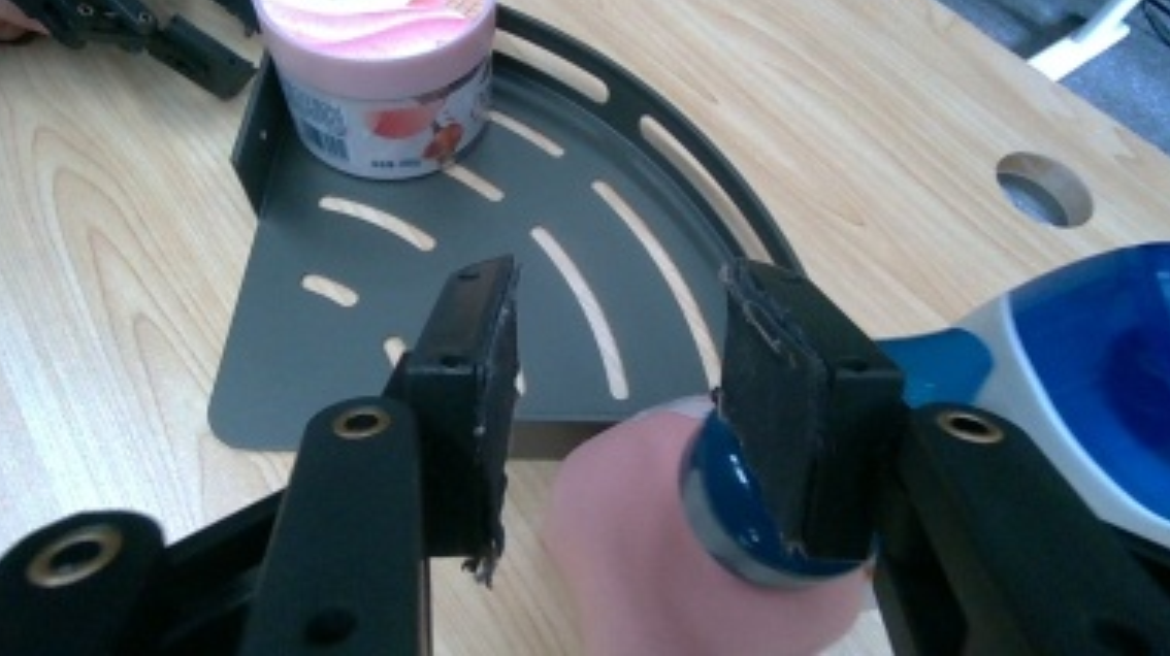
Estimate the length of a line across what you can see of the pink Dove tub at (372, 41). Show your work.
Actual size ≈ 8.7 cm
Edge pixels: (264, 46), (490, 46)
Apparent size = 490 - 264 = 226 px
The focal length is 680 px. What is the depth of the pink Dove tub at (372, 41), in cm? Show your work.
Distance from the camera = focal length × actual size / apparent size = 680 × 8.7 / 226 = 26.2 cm
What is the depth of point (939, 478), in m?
0.063
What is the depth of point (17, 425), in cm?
23.6
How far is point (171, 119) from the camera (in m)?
0.313
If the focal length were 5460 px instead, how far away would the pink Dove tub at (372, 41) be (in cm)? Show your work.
Distance from the camera = focal length × actual size / apparent size = 5460 × 8.7 / 226 = 210.2 cm
